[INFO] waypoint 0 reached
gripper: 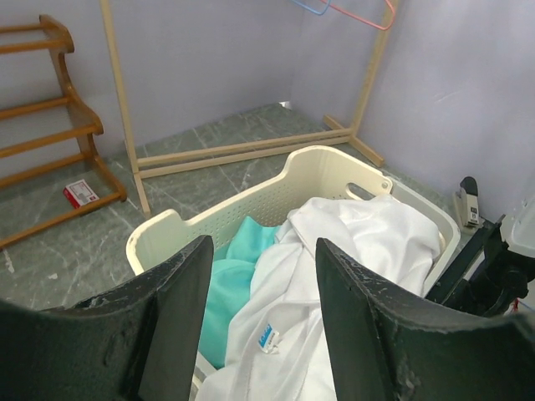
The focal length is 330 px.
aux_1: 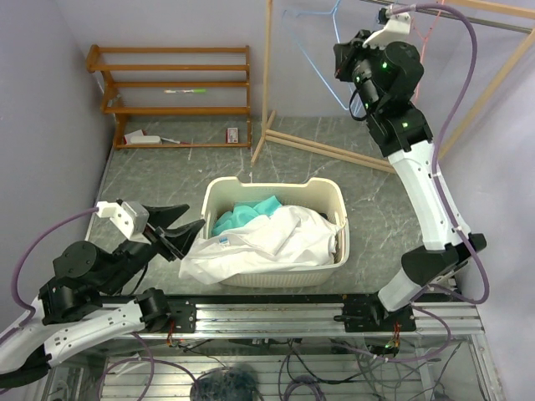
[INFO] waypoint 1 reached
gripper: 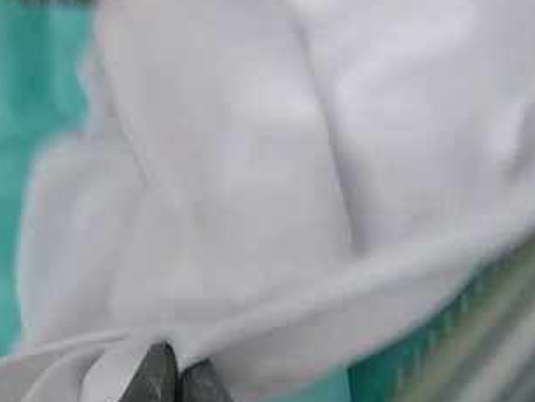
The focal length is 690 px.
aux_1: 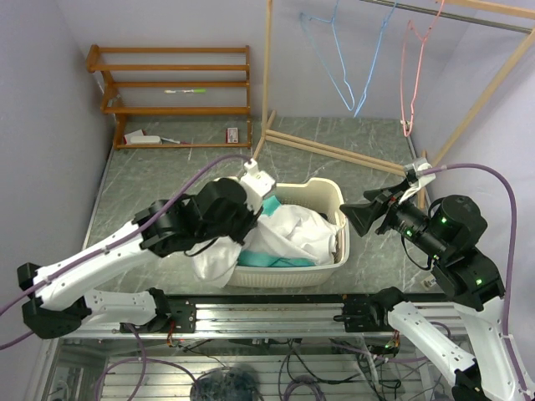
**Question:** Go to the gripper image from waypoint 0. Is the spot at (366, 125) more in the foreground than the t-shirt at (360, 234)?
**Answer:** no

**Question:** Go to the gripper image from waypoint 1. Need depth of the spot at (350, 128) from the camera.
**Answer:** 24.6 cm

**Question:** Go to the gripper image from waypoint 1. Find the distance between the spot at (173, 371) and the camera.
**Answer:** 12.1 cm

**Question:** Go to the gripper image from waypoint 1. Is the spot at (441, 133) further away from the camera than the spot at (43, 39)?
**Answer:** no

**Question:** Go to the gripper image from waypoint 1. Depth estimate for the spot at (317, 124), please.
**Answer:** 23.6 cm

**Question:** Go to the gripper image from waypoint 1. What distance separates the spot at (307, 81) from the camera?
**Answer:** 24.1 cm

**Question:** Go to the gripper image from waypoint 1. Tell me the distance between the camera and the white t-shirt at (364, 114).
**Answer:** 24.8 cm

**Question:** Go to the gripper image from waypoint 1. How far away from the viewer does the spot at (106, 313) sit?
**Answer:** 23.0 cm

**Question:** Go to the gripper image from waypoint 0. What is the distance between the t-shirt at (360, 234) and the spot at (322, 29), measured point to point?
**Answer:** 73.2 cm

